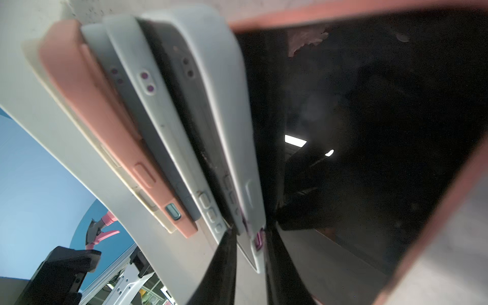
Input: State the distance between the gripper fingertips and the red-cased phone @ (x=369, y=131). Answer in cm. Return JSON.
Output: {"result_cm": 7.9}
